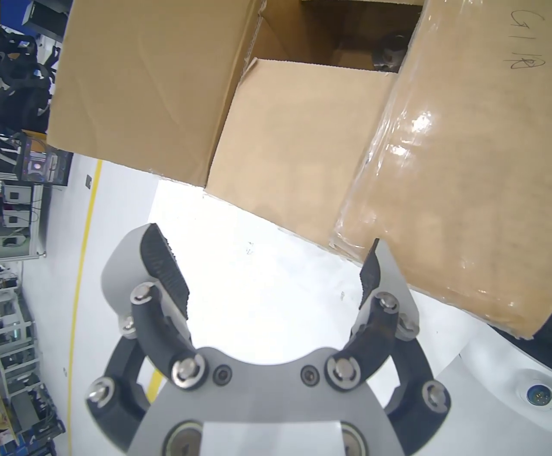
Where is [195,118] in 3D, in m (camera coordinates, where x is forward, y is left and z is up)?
(0.173, 0.062, 0.095)

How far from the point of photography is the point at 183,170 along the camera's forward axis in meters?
0.181

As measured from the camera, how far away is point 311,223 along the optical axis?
0.141 meters

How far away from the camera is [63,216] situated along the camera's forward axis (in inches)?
84.97

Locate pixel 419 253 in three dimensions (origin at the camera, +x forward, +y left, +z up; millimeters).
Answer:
(113, -85, -13)

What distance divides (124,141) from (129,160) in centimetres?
1.6

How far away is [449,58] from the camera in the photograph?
98 mm

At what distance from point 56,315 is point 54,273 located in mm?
551

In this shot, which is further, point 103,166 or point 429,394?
point 103,166

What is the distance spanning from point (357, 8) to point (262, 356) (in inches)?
20.74

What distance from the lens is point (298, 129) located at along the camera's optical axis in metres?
0.145

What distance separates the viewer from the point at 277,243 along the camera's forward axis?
33.5cm

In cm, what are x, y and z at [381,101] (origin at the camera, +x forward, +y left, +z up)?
(12.1, -6.8, 7.8)

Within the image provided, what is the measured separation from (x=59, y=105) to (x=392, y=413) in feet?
0.938

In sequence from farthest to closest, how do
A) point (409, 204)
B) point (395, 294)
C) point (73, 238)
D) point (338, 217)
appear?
point (73, 238), point (338, 217), point (409, 204), point (395, 294)

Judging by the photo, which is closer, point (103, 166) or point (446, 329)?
point (446, 329)

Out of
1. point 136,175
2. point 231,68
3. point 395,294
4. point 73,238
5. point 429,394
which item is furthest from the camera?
point 73,238

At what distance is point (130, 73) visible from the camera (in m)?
0.158

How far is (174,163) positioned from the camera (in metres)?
0.179

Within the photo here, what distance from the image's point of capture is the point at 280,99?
0.152 m

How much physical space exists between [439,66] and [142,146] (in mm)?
216

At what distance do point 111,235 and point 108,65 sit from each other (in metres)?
1.961
